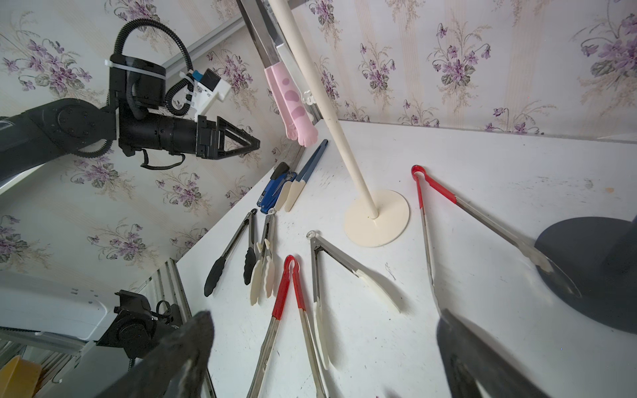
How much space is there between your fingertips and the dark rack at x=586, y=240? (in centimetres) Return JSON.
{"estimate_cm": 40.4}
